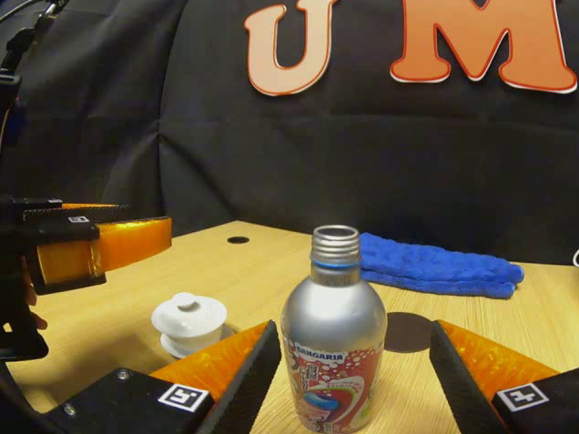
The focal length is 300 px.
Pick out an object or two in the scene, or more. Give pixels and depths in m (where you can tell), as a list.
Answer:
- teacup [188,322]: 0.274 m
- silver water bottle [334,340]
- dark round coaster [412,331]: 0.312 m

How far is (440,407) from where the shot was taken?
0.604 ft

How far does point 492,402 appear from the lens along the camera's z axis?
0.200 ft

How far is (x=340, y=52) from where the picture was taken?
49.9 cm

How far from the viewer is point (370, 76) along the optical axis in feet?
1.58

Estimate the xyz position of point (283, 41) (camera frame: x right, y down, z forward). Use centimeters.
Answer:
(-3.8, -46.2, 57.7)

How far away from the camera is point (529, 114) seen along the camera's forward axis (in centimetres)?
33.1

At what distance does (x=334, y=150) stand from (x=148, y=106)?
658 millimetres

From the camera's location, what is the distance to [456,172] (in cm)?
45.5

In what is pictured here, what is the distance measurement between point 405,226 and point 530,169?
277 mm

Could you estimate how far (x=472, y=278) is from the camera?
381mm

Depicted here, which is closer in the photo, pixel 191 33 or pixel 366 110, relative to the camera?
pixel 366 110

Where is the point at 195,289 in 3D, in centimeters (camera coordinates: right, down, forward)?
(-15.2, 12.8, 43.5)

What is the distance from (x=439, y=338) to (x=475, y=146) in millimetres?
433

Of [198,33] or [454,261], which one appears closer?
[454,261]

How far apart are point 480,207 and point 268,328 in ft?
1.56

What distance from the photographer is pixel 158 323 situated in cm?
26.8

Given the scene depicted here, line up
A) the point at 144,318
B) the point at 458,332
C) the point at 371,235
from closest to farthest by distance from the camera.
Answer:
the point at 458,332, the point at 144,318, the point at 371,235
